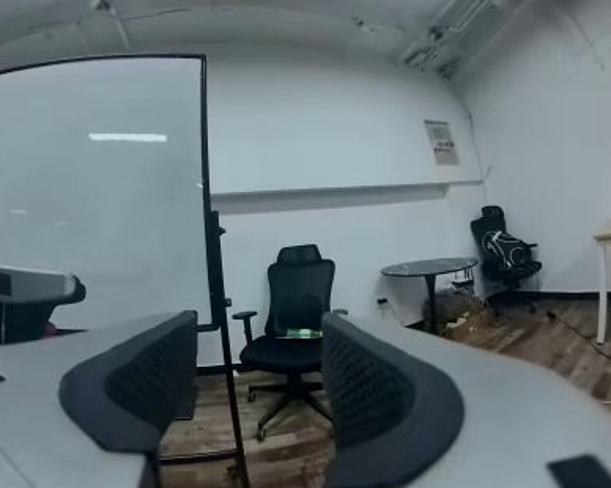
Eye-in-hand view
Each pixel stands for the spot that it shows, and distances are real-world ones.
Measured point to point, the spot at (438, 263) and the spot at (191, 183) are 2.16 m apart.
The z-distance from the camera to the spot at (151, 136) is 0.57 m.
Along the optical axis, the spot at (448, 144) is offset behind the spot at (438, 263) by 0.63 m.
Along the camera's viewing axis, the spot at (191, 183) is 0.62 m out.
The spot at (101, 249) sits 0.51 m from the camera.
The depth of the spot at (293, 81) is 2.07 m.
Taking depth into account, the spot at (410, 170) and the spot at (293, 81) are 1.56 m apart.
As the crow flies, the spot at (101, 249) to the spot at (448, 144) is 3.50 m.
